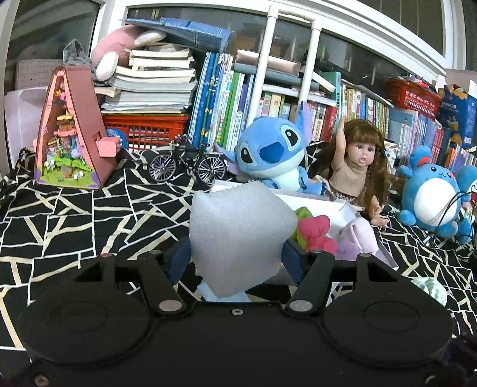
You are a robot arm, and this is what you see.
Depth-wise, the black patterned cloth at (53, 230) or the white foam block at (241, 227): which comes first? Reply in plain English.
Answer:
I'd say the white foam block.
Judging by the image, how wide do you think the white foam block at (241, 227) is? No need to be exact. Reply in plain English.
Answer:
Just about 7cm.
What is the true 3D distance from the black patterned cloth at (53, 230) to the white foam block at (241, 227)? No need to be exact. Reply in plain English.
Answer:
Just about 31cm.
